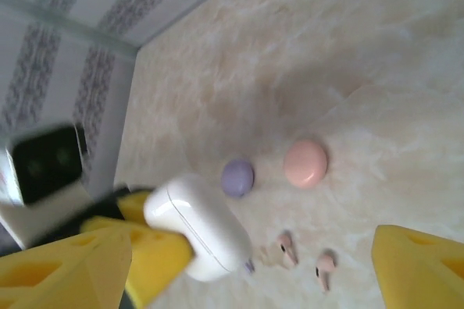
Operator: Nudging the seated earbud @ (325,265) sideways with fingers on its right side in the camera's view: away from the gripper or toward the gripper? Format: JSON
Robot: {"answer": "toward the gripper"}
Operator: Which vertical rule-of-thirds line is the seated earbud @ (325,265) farther from: right or left? Format: JSON
Robot: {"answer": "left"}
